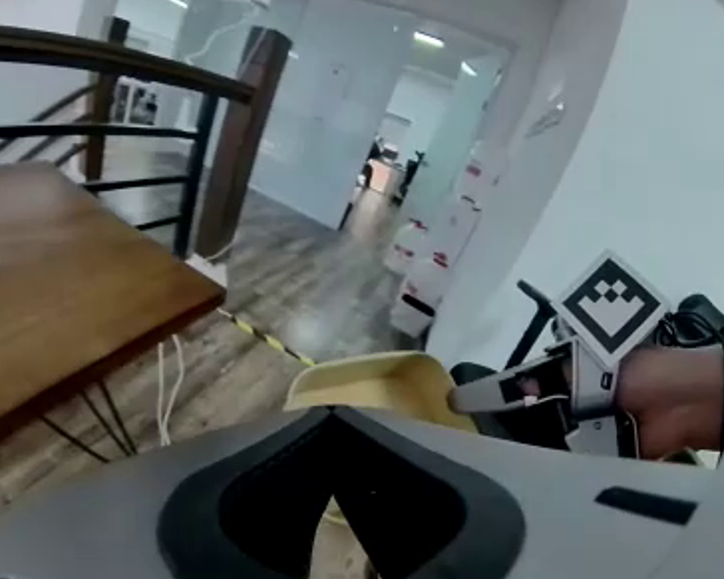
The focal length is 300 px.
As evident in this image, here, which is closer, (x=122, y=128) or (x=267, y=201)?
(x=122, y=128)

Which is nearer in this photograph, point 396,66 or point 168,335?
point 168,335

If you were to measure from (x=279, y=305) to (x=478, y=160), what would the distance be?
172.6 centimetres

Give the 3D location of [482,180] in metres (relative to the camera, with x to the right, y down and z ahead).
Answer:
(0.894, -0.782, 2.060)

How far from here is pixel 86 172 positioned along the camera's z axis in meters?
1.535

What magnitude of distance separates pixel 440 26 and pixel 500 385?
10.703ft

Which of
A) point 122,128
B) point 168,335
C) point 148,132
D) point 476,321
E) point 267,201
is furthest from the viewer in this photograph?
point 267,201

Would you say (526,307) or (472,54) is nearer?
(526,307)

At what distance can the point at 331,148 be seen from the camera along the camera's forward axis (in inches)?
115.08

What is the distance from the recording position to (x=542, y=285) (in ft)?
3.269

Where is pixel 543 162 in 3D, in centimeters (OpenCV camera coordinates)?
(82.1, -54.3, 117.8)

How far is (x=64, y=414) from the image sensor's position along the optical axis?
649 mm

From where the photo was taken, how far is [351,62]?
8.325 ft

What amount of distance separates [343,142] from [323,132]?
24.8 cm

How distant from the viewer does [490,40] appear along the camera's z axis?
83.62 inches

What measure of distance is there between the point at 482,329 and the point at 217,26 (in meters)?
4.296

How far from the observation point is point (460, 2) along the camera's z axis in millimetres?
2008

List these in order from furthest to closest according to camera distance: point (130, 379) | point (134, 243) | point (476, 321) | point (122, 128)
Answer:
point (476, 321) → point (130, 379) → point (122, 128) → point (134, 243)

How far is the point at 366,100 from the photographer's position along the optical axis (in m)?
2.659

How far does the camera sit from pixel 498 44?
83.34 inches

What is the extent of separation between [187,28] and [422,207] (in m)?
3.548

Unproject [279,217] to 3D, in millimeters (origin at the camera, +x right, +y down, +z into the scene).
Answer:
(-806, -701, 2812)

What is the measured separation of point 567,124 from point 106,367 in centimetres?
153.9
